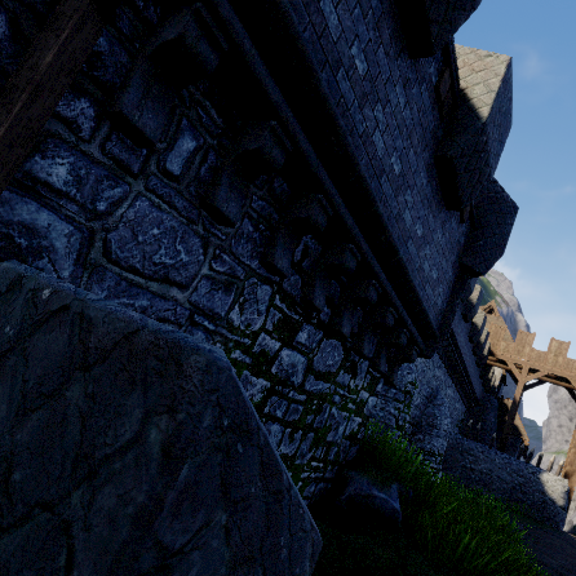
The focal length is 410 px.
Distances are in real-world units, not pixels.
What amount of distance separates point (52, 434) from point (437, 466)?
25922mm

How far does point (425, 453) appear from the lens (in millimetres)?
23441

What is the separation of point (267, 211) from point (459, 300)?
615 cm

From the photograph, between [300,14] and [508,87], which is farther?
[508,87]

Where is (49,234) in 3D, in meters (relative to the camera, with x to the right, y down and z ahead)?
(-1.45, -0.32, 2.39)

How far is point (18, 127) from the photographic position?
6.52 ft

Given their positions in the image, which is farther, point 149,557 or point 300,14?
point 300,14

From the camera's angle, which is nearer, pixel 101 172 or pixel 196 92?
pixel 101 172

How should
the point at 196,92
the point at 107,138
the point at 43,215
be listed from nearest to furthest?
the point at 43,215 → the point at 107,138 → the point at 196,92

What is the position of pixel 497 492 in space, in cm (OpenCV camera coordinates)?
(1360, 1346, 2811)

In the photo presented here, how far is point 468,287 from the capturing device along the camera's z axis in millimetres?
21416

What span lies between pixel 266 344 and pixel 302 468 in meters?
2.57

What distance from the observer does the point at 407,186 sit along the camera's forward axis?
5579mm

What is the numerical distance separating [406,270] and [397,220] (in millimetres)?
905

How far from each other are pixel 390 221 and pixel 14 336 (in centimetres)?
470

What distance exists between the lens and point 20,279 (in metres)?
1.53

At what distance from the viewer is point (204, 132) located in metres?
3.21

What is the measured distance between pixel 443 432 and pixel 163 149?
2503 centimetres

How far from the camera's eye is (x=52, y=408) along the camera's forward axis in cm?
114

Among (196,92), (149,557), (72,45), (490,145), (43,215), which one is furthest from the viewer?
(490,145)

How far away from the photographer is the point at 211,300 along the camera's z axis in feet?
12.1

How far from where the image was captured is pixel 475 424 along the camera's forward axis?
38.2 meters

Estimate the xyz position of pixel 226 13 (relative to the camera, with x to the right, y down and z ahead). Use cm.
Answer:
(-40, -173, 263)
